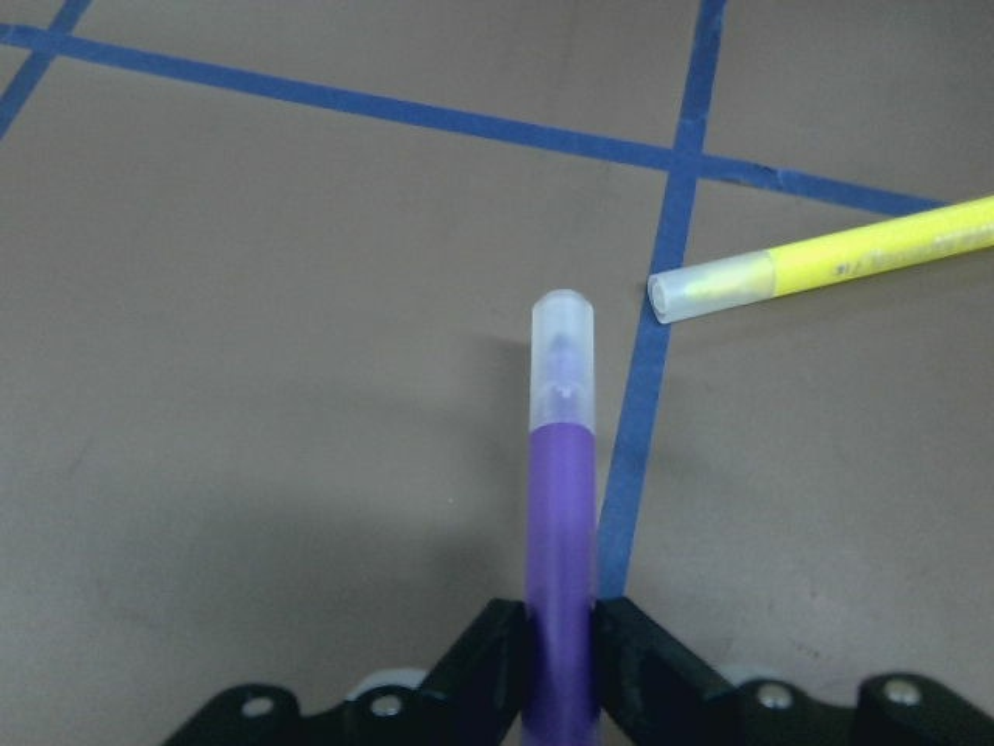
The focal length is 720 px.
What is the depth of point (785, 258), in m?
0.217
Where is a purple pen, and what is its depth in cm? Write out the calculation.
Pixel: (561, 513)
Opposite edges: (527, 517), (595, 517)
Size in pixels = 595 - 527 = 68 px
Real size ≈ 1.5 cm
Depth = focal length × real size / size in pixels = 720 × 1.5 / 68 = 15.9 cm
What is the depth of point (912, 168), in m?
0.247
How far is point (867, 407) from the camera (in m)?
0.212
